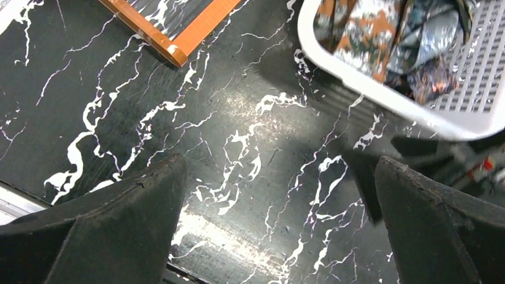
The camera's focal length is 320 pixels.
Q1. The white basket at pixel (467, 114) — depth?
A1. Roughly 37.7 centimetres.

Q2. By how much, and which way, is the white basket at pixel (467, 114) off to the side of the gripper?
A2. 22.2 centimetres right.

